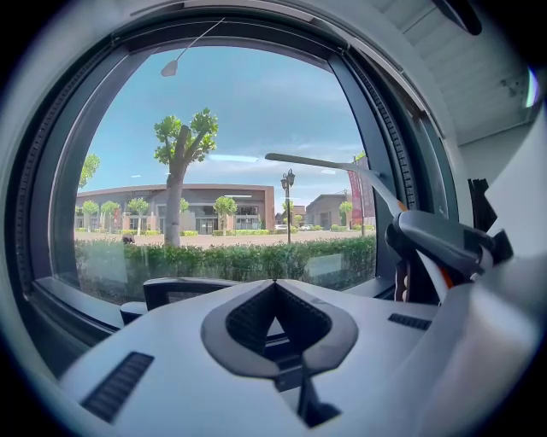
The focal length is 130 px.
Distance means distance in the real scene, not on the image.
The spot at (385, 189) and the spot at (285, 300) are 6 in apart.
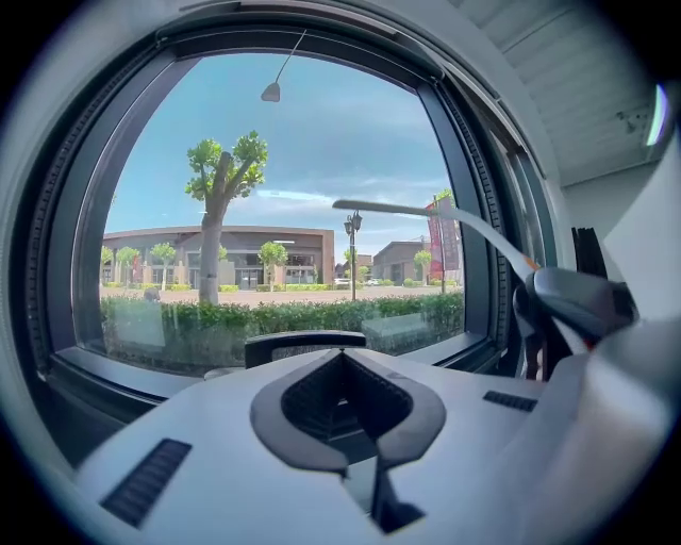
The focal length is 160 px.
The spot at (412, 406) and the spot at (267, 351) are 6 in apart.
